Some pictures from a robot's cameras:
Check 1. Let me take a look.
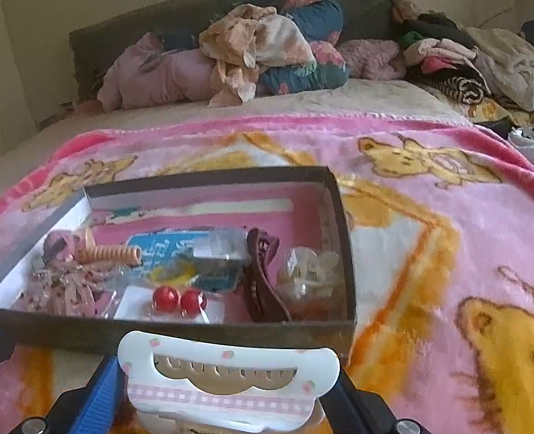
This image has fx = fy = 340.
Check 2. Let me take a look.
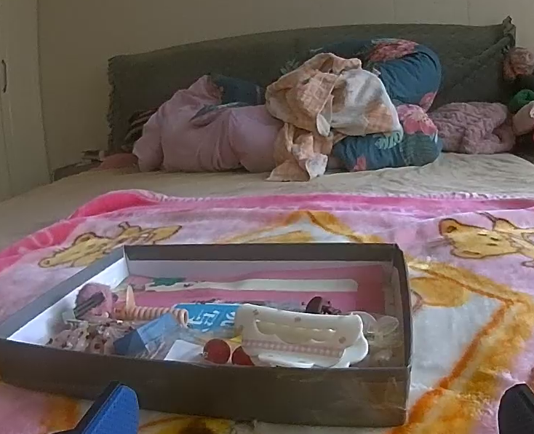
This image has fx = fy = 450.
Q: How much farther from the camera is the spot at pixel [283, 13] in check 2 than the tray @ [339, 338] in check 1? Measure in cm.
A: 206.6 cm.
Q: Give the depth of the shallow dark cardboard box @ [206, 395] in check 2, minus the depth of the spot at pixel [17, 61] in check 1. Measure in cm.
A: -183.5 cm.
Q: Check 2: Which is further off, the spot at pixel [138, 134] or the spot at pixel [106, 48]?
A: The spot at pixel [106, 48].
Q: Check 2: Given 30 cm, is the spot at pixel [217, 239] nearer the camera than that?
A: No.
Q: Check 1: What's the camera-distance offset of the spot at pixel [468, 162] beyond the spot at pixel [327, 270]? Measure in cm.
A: 24.5 cm.
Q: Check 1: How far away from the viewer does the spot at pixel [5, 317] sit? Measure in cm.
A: 18.0 cm.
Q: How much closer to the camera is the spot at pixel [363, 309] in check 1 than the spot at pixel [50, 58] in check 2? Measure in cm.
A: 246.4 cm.
